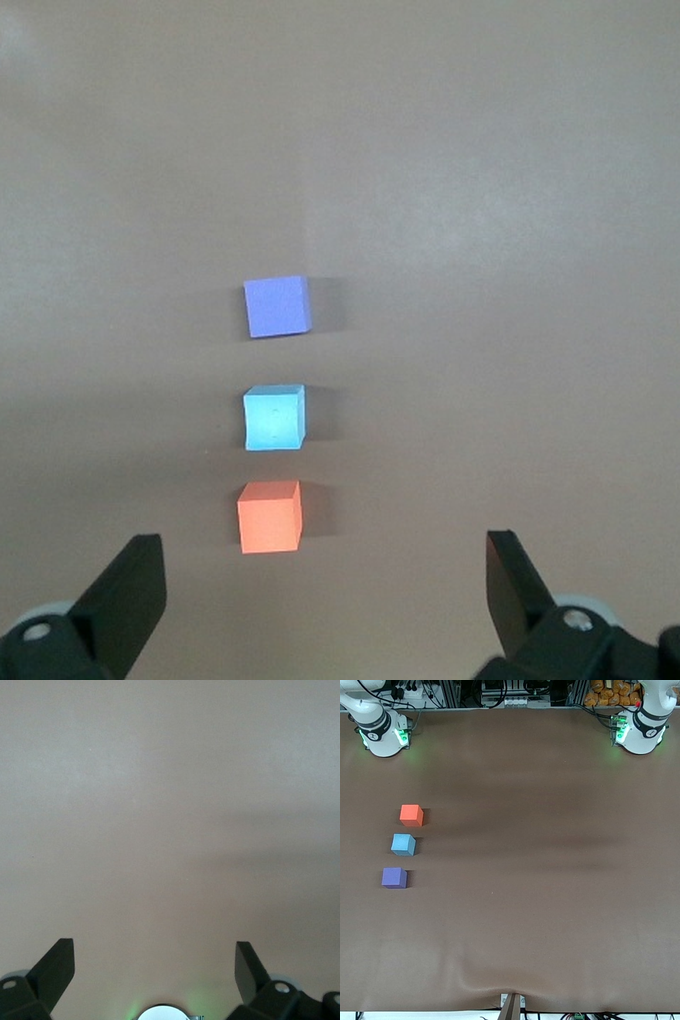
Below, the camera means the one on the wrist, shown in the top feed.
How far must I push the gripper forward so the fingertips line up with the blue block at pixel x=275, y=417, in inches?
approx. 16.7 inches
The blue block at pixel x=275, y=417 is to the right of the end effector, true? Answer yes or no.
no
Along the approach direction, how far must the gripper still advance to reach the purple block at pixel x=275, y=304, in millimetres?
approx. 422 millimetres
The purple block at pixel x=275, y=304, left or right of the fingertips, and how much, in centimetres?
7.6 centimetres to the left
